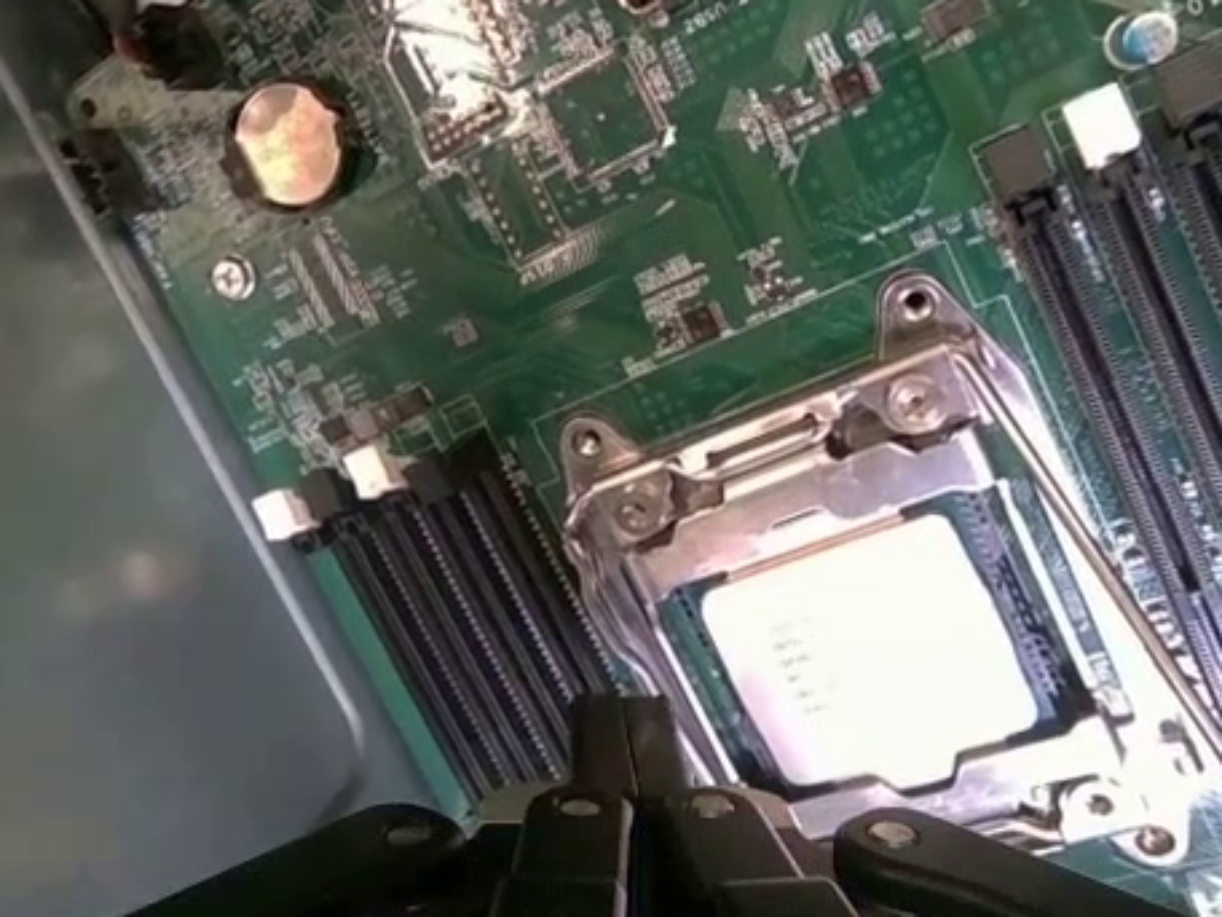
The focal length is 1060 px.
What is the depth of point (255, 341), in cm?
19.2
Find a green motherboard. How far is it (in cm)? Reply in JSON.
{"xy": [759, 178], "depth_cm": 15.7}
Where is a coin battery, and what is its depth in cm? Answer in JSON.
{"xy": [285, 143], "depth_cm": 17.4}
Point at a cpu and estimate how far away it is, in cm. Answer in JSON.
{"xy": [880, 644], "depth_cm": 16.3}
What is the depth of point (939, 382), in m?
0.153
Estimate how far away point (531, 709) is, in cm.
19.2
